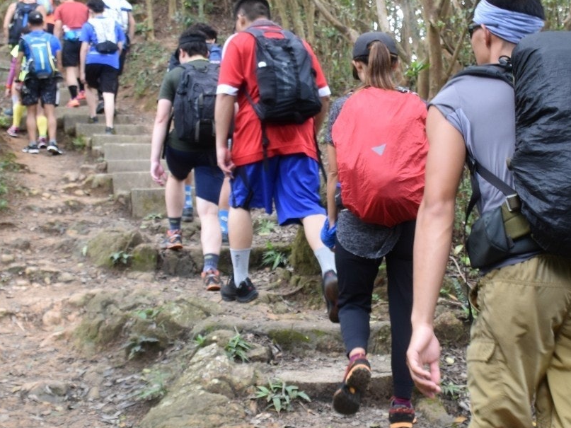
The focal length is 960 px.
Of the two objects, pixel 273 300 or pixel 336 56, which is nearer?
pixel 273 300

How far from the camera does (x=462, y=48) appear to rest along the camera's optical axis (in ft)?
26.7

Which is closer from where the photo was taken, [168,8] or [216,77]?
[216,77]

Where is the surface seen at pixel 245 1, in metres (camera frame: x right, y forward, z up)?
(-0.25, 6.10, 1.35)

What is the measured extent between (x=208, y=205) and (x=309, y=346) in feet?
5.32

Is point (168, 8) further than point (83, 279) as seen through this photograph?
Yes

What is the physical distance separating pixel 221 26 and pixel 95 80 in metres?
5.95

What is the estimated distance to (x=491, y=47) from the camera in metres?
3.14

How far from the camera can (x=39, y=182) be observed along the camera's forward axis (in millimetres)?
10708

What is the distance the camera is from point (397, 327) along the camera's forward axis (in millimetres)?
4459

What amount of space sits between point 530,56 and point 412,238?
174 cm

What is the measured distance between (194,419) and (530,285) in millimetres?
2410

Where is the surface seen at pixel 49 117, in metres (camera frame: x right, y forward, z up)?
(-2.87, 11.93, 1.19)

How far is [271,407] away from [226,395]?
249 mm

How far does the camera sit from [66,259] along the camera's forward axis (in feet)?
27.7

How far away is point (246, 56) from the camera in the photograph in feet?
19.4

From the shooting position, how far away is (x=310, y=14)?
1272 cm

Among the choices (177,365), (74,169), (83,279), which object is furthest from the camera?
(74,169)

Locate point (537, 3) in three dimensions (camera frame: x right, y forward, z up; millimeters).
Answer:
(840, 3134, 703)

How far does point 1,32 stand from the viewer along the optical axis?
18325 millimetres

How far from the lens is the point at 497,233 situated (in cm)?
280

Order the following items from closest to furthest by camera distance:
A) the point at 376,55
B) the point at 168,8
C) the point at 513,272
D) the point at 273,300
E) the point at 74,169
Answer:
the point at 513,272
the point at 376,55
the point at 273,300
the point at 74,169
the point at 168,8

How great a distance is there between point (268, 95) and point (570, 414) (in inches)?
134
